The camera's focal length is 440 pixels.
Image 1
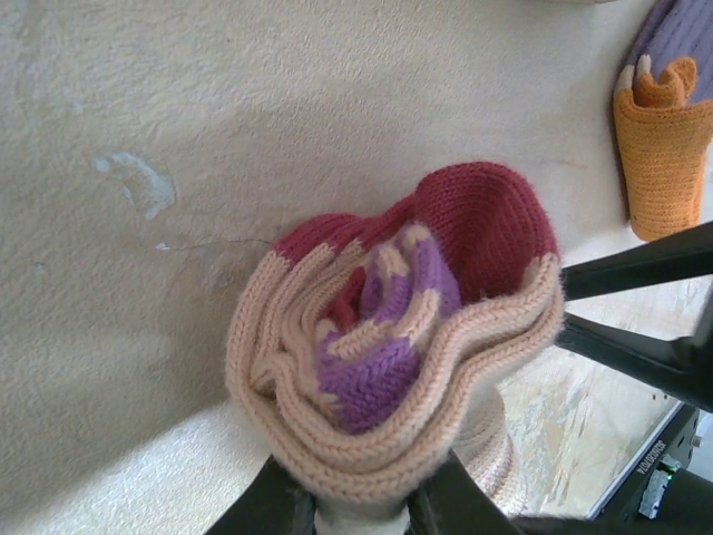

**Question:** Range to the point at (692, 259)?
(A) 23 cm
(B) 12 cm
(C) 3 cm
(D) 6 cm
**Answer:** B

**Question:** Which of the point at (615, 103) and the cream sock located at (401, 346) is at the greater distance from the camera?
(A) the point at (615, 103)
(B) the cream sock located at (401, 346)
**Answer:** A

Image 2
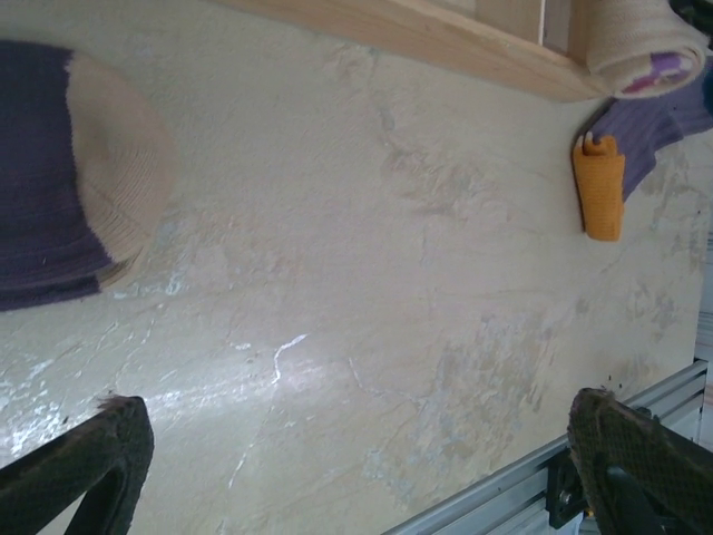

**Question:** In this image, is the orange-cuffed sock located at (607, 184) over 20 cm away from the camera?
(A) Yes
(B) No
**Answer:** A

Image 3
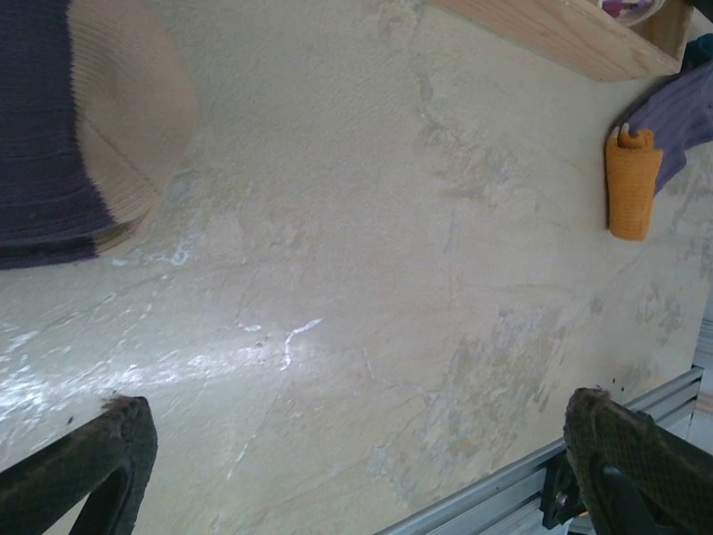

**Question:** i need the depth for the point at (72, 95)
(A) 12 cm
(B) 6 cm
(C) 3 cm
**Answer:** A

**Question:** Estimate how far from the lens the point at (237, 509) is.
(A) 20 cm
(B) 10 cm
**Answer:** A

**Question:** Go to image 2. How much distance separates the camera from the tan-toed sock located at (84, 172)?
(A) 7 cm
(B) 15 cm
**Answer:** B

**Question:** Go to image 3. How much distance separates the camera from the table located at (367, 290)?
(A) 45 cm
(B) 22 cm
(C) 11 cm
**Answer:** B

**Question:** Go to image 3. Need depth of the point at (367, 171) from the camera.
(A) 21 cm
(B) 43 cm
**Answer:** A

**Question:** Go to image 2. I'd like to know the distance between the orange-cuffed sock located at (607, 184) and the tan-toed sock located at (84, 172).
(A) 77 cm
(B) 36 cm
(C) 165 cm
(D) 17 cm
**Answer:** B

